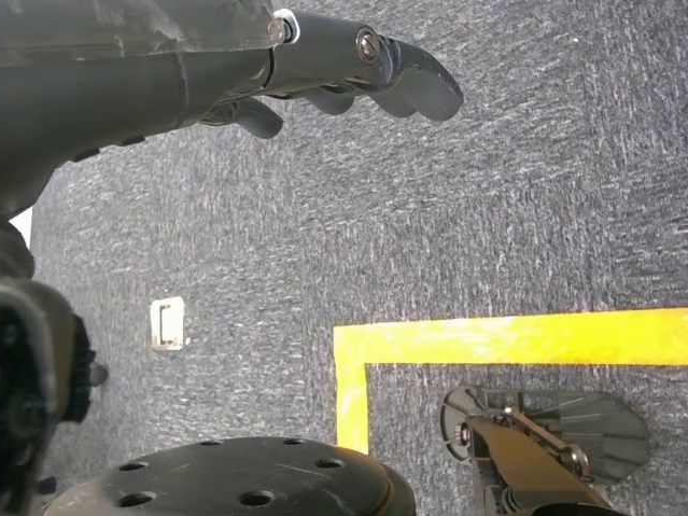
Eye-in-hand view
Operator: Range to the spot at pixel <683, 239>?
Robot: About 544 mm.
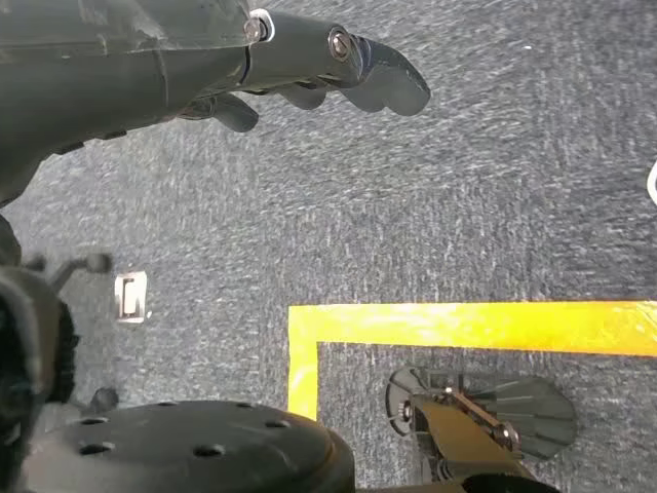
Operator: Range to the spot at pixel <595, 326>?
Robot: About 574 mm.
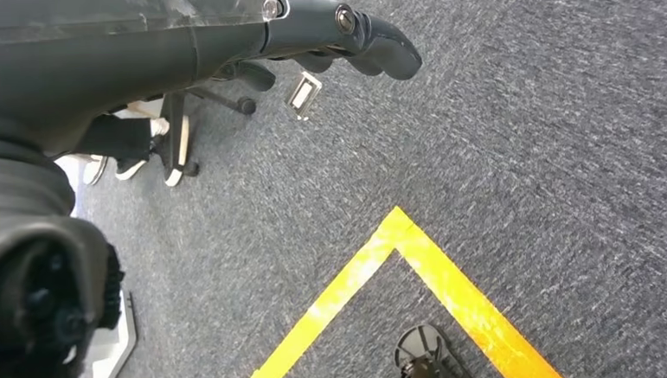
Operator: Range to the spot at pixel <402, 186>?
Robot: About 802 mm.
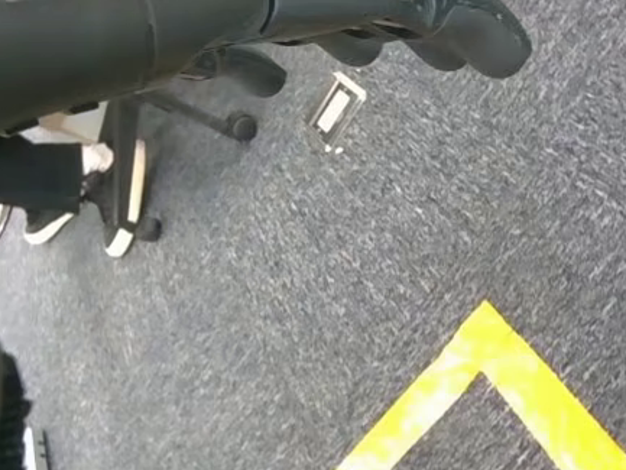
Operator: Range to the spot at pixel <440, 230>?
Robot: About 881 mm.
